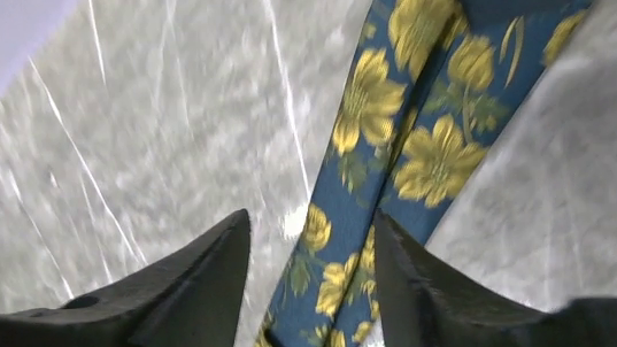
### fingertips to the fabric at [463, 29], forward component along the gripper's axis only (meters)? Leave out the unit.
0.081

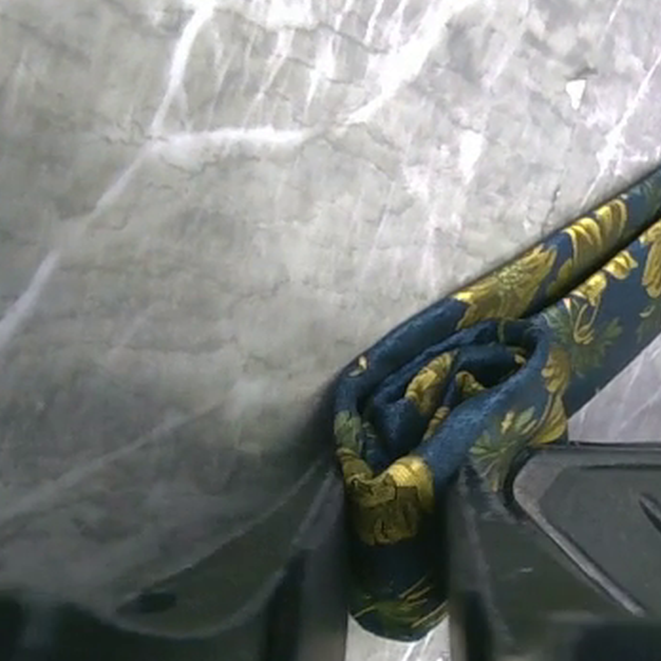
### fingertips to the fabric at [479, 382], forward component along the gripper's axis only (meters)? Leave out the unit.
0.021

